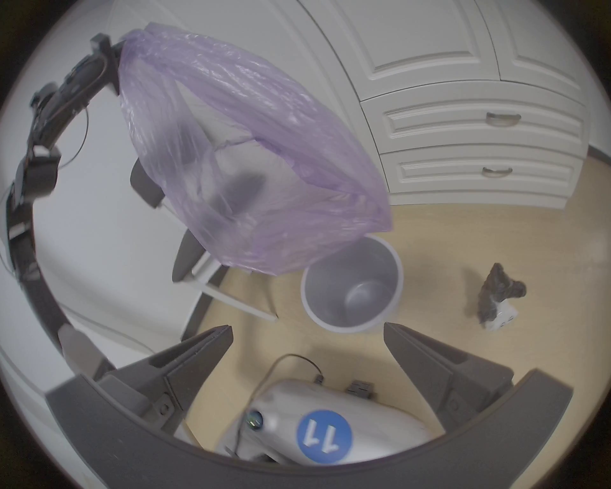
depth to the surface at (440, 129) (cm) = 31.8
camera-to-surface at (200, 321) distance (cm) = 93.9
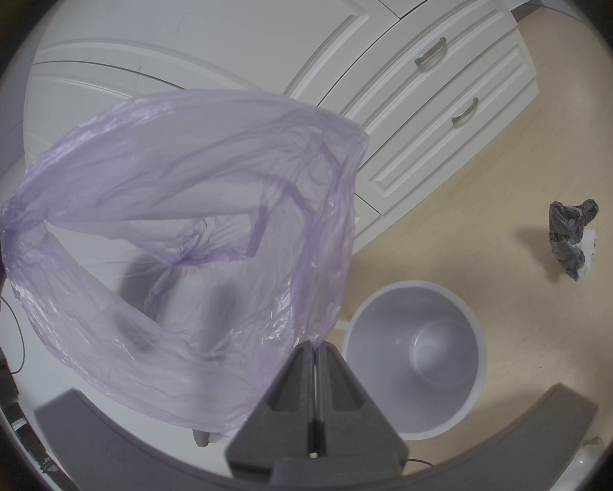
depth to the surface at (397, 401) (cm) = 23.1
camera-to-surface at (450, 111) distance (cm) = 30.4
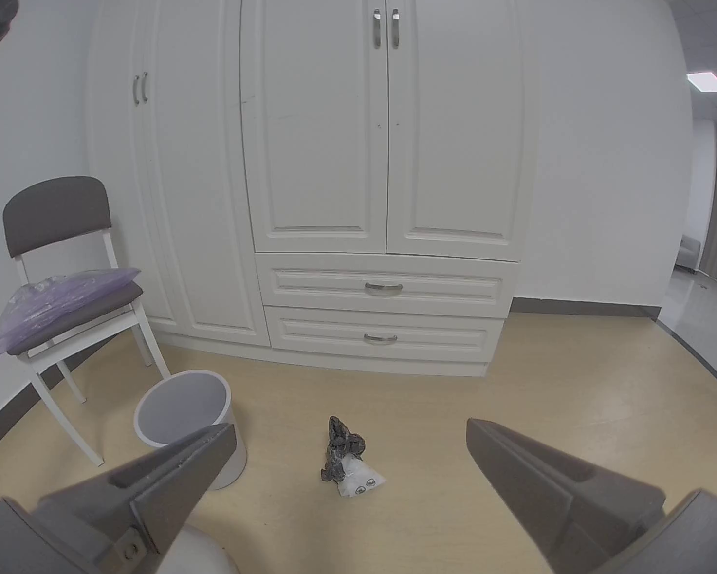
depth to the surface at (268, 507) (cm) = 43.7
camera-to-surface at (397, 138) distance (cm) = 58.1
